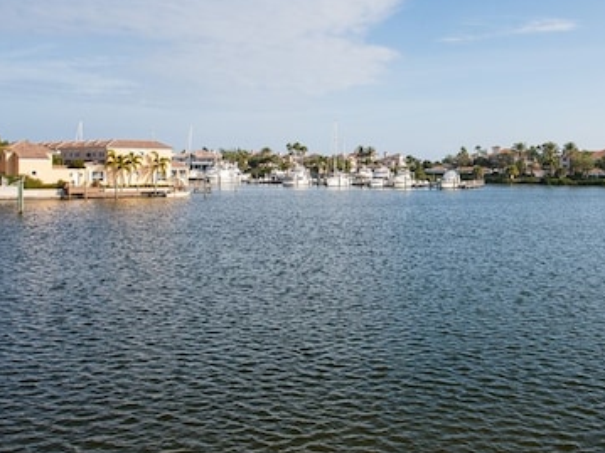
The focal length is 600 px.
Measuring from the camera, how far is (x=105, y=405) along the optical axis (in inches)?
579

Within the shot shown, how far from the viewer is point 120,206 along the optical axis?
7639 centimetres

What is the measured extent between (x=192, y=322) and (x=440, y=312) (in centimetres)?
897

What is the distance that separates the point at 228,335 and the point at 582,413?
36.0ft

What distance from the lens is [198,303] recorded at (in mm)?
24621

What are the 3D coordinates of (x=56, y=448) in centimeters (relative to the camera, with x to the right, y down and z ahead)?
(-462, 423, 1261)

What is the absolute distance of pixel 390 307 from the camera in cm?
2345

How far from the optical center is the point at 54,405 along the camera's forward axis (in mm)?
14813

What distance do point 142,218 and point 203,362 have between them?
46.6 metres

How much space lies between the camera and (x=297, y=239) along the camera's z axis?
4565cm

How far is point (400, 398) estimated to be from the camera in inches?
569

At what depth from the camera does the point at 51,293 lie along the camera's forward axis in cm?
2637

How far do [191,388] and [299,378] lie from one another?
104 inches

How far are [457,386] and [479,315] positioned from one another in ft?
23.4

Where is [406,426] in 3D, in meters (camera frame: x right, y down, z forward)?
(2.28, 4.30, 12.98)

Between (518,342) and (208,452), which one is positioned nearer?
(208,452)

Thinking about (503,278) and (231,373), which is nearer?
(231,373)

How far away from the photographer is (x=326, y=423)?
13244mm

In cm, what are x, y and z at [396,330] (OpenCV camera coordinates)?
(321, 349, 2007)

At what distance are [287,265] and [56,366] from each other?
57.5 feet

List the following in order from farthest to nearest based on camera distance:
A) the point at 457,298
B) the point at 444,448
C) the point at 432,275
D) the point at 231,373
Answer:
the point at 432,275, the point at 457,298, the point at 231,373, the point at 444,448

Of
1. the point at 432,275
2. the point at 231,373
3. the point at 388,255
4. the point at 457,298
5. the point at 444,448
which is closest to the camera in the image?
the point at 444,448

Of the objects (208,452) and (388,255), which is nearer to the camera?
(208,452)
